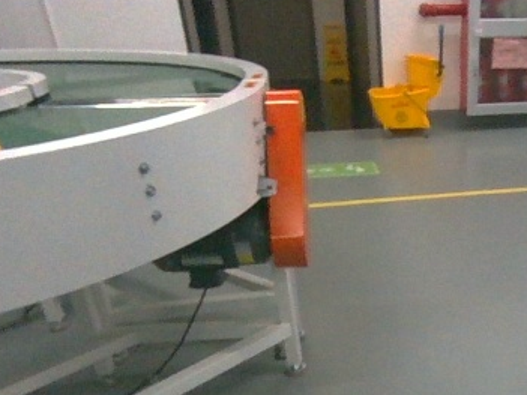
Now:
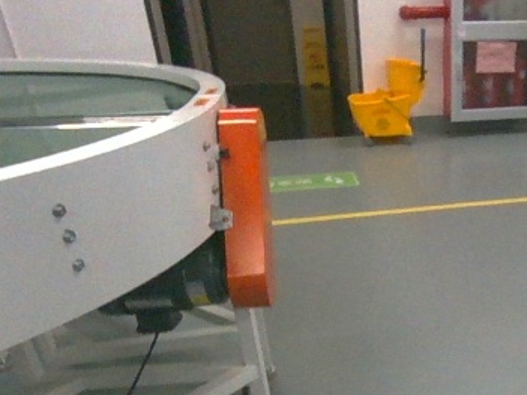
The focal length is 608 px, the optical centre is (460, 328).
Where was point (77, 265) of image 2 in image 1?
[154, 215]
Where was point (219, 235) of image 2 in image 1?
[264, 201]
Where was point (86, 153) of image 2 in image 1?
[159, 123]
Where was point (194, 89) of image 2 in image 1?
[238, 75]
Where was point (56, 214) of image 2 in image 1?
[140, 171]
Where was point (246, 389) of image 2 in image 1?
[280, 348]
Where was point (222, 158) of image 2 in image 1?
[268, 133]
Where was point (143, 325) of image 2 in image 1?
[194, 281]
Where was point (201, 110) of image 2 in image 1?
[251, 91]
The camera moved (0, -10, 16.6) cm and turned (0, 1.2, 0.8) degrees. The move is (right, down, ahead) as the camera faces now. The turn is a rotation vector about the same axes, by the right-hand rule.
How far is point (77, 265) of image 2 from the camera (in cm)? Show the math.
Match in image 1: (154, 215)
Lens distortion: small
Without the rotation = (154, 215) rotated by (0, -1.2, -0.8) degrees = (136, 218)
Shift in x = 136 - 77 = 59 px
Pixels from centre = 136 - 460 = -324 px
Depth = (focal length * move right - pixels from centre * move ahead) / shift = (608 * 0 - (-324) * 16.6) / 59 = (0 - (-5378.4)) / 59 = 5378.4 / 59 = 91.2 cm
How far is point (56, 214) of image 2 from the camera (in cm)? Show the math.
Match in image 1: (140, 171)
Lens distortion: small
Without the rotation = (140, 171) rotated by (0, -1.2, -0.8) degrees = (121, 174)
Shift in x = 121 - 56 = 65 px
Pixels from centre = 121 - 460 = -339 px
Depth = (focal length * move right - pixels from centre * move ahead) / shift = (608 * 0 - (-339) * 16.6) / 65 = (0 - (-5627.4)) / 65 = 5627.4 / 65 = 86.6 cm
